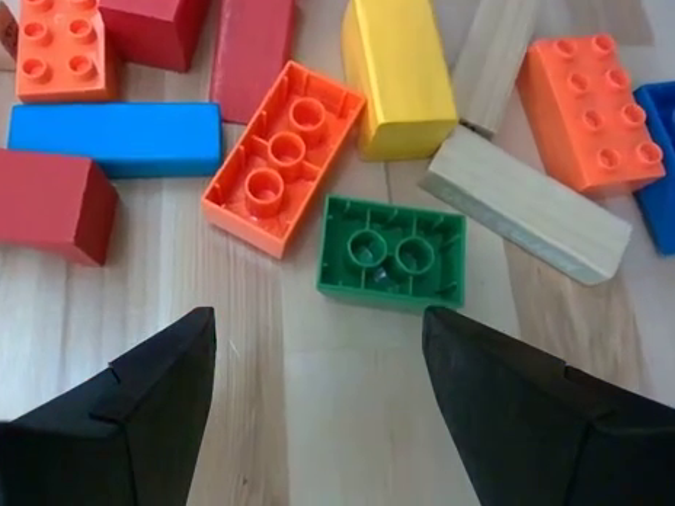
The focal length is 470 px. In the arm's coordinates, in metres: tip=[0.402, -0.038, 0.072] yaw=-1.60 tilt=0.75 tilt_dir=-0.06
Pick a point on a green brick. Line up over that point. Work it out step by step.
Green brick: at (392, 252)
Where the gripper would land: (300, 369)
Error right in the picture ≈ 0.029 m
Error up in the picture ≈ 0.035 m
Picture right, in the arm's axes = (cos(yaw), sin(yaw)) = (cos(-1.60), sin(-1.60)) = (-0.029, -1.000)
Picture up, in the arm's axes = (-sin(yaw), cos(yaw)) = (1.000, -0.029)
Move = error right × picture right + error up × picture up = 0.029 × (-0.029, -1.000) + 0.035 × (1.000, -0.029) = (0.034, -0.030) m
Goal = tip + move = (0.402, -0.038) + (0.034, -0.030) = (0.436, -0.068) m
Length of the move = √(0.034² + (-0.030)²) = 0.045 m
Lined up before the move (within 0.02 m)? 0.045 ≥ 0.02, so no
